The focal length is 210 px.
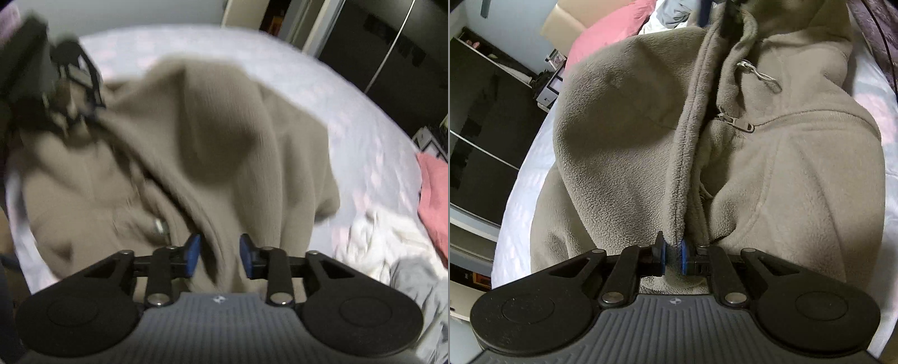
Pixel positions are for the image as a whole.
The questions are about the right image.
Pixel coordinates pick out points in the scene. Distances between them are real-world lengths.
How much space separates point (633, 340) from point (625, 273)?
0.110 feet

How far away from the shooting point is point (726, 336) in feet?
0.148

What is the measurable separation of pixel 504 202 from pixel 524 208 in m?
1.659

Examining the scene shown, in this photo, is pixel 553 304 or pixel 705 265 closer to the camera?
pixel 553 304

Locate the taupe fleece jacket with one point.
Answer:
[618, 140]

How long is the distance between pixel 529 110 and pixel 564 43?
100.2 centimetres

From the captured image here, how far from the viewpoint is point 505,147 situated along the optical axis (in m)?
1.686

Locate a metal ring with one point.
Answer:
(761, 74)

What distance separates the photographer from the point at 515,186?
42.18 inches

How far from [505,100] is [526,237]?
2.051 meters

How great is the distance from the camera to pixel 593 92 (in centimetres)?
14.8

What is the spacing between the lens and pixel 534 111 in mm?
1864

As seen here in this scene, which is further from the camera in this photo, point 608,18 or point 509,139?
point 509,139

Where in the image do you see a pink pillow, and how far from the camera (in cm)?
[615,34], 74.0 cm

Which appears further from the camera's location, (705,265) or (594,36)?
(594,36)

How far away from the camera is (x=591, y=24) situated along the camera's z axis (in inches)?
40.29

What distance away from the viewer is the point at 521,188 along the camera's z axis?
0.869 m

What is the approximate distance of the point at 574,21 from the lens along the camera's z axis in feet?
3.255

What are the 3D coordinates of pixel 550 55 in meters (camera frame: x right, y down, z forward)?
(-1.220, -1.298, 1.468)

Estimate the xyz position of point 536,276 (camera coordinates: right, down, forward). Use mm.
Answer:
(-54, 35, 62)
